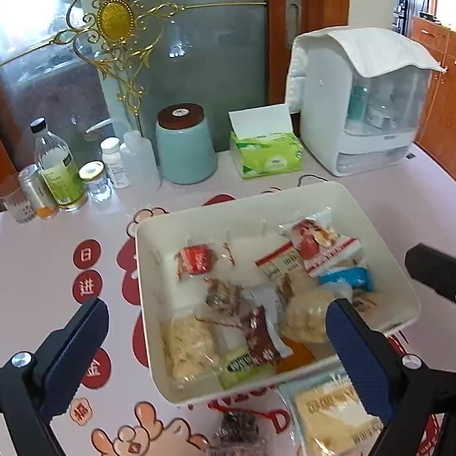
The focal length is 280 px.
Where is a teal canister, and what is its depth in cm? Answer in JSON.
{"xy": [183, 135], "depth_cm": 47.3}
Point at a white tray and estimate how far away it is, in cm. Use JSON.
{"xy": [247, 224], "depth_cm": 42.8}
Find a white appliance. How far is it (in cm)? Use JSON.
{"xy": [357, 85], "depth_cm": 39.4}
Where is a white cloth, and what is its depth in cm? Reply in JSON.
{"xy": [377, 52], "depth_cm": 34.6}
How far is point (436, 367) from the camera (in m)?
0.271
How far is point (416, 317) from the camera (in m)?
0.251
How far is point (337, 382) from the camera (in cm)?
26.8
